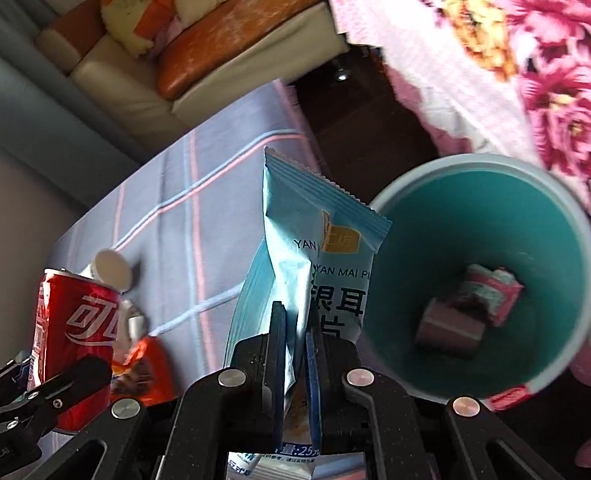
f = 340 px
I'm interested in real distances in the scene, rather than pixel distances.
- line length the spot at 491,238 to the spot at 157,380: 0.403 meters
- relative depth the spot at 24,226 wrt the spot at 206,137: 0.252 meters
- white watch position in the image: Not in the image
